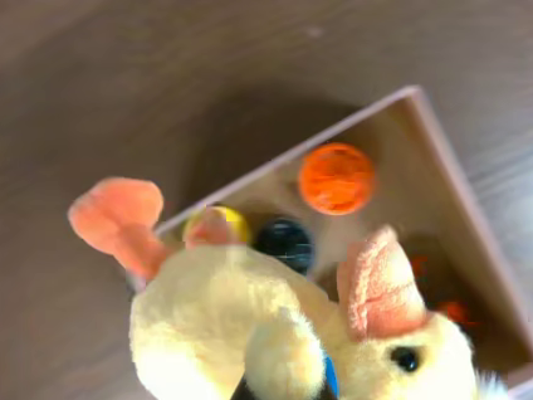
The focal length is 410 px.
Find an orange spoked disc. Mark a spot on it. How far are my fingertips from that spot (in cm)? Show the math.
Where the fingertips would meet: at (284, 372), depth ≈ 9.5 cm
Orange spoked disc: at (338, 175), depth ≈ 29.7 cm
Ahead = object depth - fingertip depth = 29.7 - 9.5 = 20.2 cm
Right of the fingertips ≈ 3.7 cm
Down from the fingertips ≈ -7.2 cm
Straight-line distance = sqrt(ahead^2 + right^2 + down^2) = sqrt(20.2^2 + 3.7^2 + (-7.2)^2) = 21.8 cm
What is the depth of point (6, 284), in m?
0.34
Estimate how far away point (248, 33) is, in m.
0.31
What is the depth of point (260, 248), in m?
0.31
